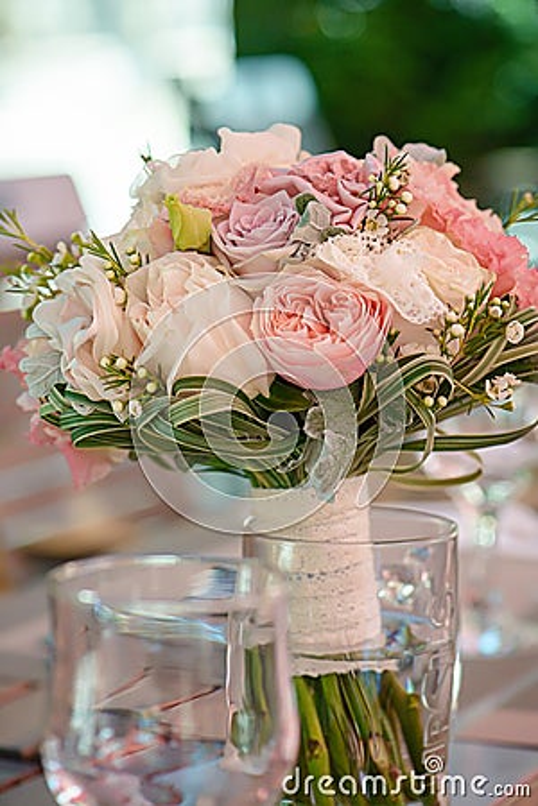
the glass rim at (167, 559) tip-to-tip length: 103 millimetres
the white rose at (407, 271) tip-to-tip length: 78 millimetres
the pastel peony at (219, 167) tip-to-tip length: 82 millimetres
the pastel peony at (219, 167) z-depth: 1205 millimetres
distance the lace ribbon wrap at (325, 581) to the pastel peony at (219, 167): 204 millimetres
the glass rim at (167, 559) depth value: 1124 millimetres
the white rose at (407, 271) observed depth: 1132 millimetres
